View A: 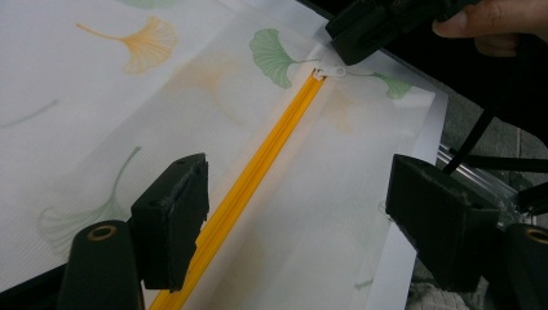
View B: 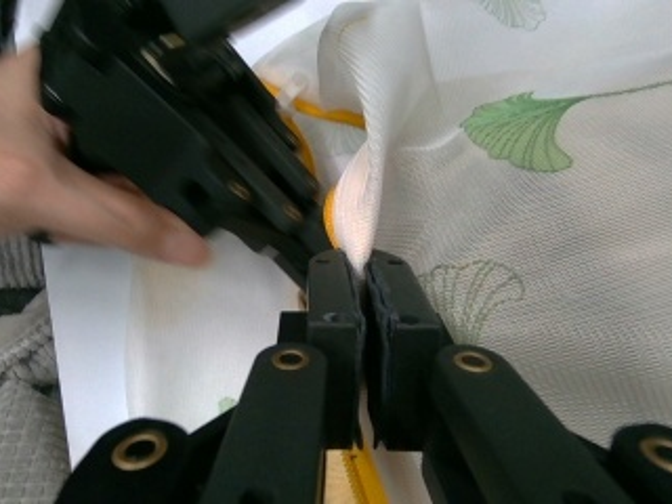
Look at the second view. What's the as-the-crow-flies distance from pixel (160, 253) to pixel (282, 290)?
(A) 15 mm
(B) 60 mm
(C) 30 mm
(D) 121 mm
B
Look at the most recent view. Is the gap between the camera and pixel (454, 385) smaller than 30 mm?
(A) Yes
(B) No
B
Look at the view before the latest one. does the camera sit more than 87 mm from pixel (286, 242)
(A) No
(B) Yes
B
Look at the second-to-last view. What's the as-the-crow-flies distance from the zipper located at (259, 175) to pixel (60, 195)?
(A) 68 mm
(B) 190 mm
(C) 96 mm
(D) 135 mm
C
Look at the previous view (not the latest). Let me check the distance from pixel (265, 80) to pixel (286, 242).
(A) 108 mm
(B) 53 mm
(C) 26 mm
A
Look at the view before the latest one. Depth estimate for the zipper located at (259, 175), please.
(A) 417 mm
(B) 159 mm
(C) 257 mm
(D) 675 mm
B
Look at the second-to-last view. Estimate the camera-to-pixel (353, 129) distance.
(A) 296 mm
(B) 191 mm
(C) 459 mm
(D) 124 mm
B
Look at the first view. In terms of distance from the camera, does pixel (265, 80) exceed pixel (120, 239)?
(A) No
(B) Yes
B
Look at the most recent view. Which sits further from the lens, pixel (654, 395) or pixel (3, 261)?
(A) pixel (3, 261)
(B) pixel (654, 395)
A
